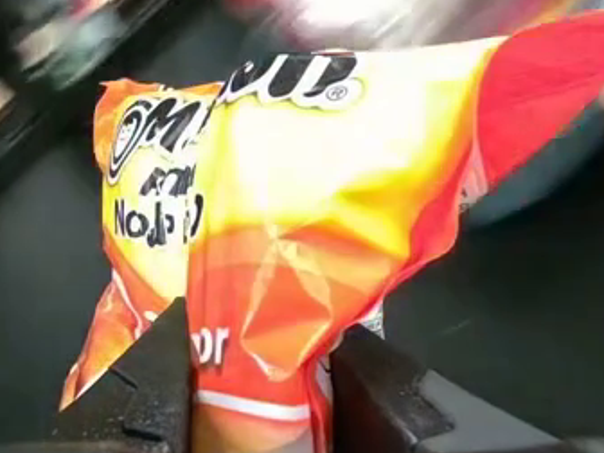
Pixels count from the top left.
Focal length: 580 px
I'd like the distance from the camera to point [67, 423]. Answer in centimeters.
5.9 cm
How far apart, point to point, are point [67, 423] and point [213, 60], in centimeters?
39.9 cm
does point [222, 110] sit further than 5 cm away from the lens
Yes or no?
Yes
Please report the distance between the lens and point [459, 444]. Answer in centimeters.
6.0 cm
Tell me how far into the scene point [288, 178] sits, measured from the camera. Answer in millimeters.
82 mm
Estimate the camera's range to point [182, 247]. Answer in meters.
0.098 m
